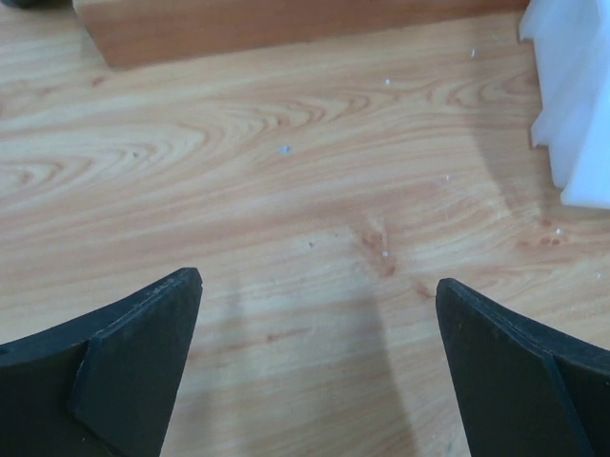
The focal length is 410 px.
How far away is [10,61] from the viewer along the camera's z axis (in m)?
0.284

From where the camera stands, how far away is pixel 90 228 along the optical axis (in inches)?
8.76

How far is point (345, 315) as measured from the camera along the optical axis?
194 mm

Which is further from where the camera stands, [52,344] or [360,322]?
[360,322]

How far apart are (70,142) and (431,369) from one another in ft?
0.781

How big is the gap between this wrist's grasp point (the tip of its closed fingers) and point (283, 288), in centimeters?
5.6

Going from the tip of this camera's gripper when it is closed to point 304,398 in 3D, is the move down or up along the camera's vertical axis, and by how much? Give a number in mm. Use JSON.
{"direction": "down", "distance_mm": 54}

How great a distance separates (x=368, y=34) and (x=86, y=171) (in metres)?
0.201

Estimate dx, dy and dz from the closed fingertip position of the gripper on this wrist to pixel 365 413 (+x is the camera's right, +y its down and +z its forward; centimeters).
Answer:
(2.1, 5.9, 2.5)

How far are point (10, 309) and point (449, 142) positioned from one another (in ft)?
0.812

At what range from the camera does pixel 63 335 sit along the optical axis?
3.44 inches

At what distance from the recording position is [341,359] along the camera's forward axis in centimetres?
18.5

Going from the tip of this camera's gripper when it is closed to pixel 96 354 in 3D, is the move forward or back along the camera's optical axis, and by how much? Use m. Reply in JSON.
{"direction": "back", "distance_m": 0.066}

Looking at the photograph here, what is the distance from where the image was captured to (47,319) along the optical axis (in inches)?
7.90

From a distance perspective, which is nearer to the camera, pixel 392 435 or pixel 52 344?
pixel 52 344

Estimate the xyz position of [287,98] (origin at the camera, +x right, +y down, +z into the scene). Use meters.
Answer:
(-0.011, -0.081, 0.258)

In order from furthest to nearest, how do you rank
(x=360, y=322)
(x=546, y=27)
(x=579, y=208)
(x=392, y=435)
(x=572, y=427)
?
(x=546, y=27) → (x=579, y=208) → (x=360, y=322) → (x=392, y=435) → (x=572, y=427)

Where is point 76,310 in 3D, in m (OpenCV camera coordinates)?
(-0.110, 0.040, 0.202)

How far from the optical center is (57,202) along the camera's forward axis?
23.1cm

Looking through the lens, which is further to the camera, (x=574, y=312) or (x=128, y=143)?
(x=128, y=143)

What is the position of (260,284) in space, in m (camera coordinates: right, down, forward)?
(-0.022, 0.027, 0.204)

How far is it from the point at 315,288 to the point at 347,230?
36 millimetres

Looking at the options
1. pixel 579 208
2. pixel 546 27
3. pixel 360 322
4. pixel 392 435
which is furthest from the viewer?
pixel 546 27

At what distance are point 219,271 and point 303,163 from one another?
0.077m

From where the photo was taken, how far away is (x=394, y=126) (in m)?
0.245

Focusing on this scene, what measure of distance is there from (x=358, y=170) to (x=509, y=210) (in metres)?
0.084

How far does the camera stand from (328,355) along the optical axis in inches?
7.34
